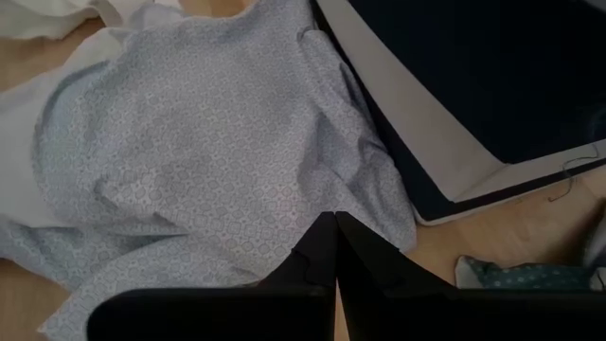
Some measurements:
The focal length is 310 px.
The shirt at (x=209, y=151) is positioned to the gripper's left.
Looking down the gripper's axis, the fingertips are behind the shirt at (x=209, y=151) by 5.2 inches.
